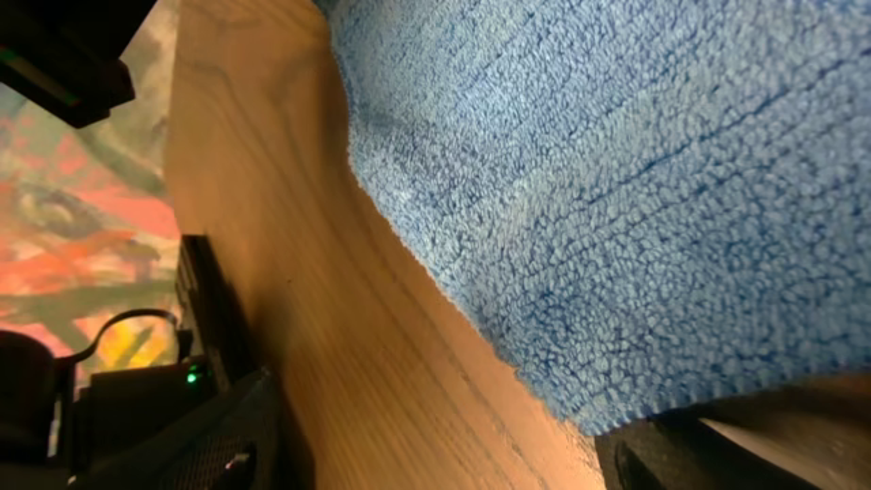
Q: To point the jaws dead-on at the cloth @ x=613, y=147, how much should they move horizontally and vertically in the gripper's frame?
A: right by 3.8 cm / up by 5.1 cm
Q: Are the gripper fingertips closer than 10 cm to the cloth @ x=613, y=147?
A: yes
